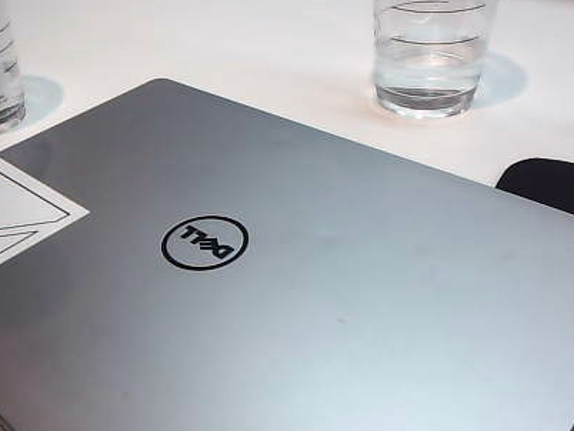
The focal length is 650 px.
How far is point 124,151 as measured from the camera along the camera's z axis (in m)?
0.360

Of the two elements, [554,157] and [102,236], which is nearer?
[102,236]

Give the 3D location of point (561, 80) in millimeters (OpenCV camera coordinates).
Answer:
(186, -91, 464)

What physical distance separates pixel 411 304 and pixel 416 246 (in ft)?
0.118

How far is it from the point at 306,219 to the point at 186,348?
0.092m

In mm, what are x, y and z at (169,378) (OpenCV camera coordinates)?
(-42, 59, 230)

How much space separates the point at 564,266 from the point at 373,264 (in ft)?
0.245

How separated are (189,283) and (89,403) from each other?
0.067m

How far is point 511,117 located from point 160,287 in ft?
0.870

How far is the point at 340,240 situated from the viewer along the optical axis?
29.0 centimetres

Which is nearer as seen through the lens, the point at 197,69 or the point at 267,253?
the point at 267,253

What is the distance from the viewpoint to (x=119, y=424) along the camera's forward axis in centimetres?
21.5

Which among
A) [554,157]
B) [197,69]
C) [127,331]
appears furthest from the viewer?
[197,69]

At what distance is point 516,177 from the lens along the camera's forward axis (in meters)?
0.361

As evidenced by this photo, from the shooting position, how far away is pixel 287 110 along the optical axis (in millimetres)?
444

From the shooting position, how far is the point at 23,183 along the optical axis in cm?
33.8

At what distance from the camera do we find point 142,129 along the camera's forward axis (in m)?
0.381

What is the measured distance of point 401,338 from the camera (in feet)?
0.796

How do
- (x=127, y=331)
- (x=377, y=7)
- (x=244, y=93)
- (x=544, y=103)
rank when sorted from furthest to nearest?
(x=244, y=93) > (x=544, y=103) > (x=377, y=7) > (x=127, y=331)

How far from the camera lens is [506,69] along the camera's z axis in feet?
1.582

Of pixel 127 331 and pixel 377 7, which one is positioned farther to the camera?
pixel 377 7

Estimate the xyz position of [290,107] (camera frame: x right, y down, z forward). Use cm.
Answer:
(0.2, -7.4, 44.7)
